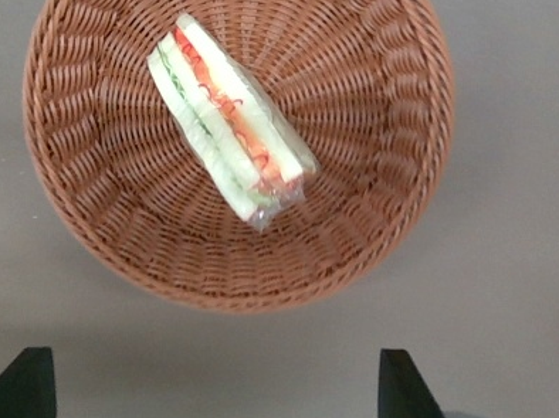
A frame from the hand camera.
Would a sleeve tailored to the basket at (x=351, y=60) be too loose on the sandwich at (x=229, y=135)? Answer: yes
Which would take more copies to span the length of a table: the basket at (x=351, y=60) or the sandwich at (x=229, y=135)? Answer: the sandwich
